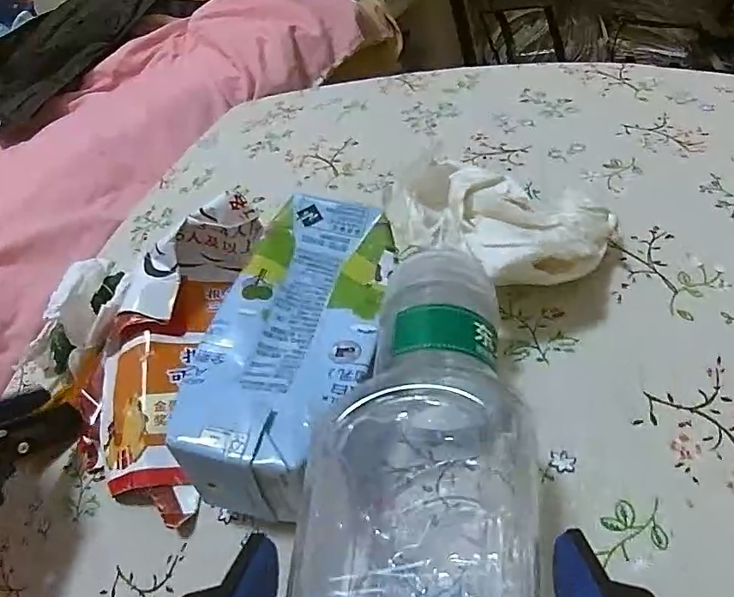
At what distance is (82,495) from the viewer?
0.688ft

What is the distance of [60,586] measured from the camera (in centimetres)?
17.7

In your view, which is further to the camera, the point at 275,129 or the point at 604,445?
the point at 275,129

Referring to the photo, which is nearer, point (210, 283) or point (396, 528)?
point (396, 528)

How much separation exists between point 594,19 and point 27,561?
5.092 feet

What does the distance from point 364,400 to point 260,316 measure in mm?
80

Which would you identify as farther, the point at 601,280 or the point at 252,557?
the point at 601,280

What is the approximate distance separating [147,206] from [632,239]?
0.347 m

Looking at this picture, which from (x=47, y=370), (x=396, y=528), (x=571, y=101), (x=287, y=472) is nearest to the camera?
(x=396, y=528)

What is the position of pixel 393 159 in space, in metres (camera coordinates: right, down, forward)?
(0.015, -0.088, 0.327)

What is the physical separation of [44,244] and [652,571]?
0.445 metres

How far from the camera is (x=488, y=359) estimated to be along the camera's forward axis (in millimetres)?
142

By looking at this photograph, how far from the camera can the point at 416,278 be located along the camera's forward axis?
168 millimetres

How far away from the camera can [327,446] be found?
0.374 feet

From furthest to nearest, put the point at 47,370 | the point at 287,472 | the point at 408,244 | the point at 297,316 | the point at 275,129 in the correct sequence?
the point at 275,129
the point at 47,370
the point at 408,244
the point at 297,316
the point at 287,472

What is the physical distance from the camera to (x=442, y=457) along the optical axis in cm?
10.6

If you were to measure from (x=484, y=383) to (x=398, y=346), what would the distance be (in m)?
0.034

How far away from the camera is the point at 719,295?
183 millimetres

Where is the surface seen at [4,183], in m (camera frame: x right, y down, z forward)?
(-0.380, -0.143, 0.455)

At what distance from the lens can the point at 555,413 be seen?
0.171 meters

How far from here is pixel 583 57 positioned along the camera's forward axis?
1243 millimetres

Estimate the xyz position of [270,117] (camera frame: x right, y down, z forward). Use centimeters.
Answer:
(-8.5, -16.1, 44.1)

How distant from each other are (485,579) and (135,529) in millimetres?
162
